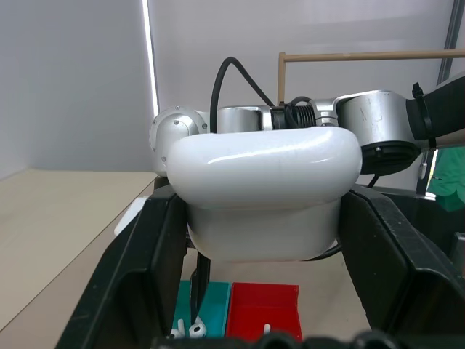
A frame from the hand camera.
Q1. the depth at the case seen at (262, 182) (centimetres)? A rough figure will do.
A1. 8 centimetres

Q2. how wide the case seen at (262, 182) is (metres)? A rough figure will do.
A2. 0.05 metres

